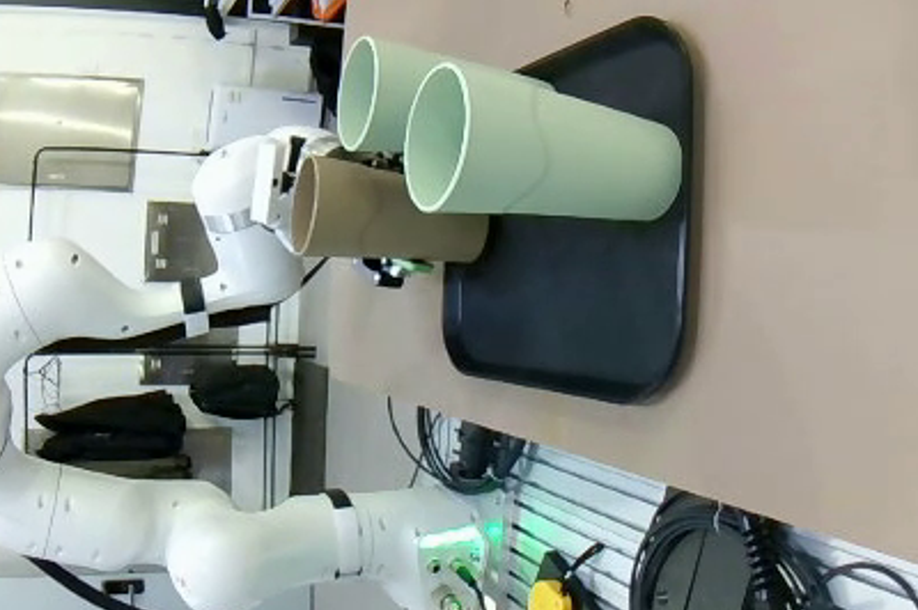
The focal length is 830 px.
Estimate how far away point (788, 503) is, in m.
0.425
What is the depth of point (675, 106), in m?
0.496
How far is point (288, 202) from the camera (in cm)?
77.7
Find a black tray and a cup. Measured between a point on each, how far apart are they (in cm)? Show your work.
Black tray: pixel (572, 306), depth ≈ 61.2 cm
Cup: pixel (506, 145), depth ≈ 42.8 cm
Difference across the image ≈ 8.8 cm
Depth difference = 61.2 - 42.8 = 18.4 cm
Straight-line distance = sqrt(difference across the image^2 + depth difference^2) = sqrt(8.8^2 + 18.4^2) = 20.4 cm
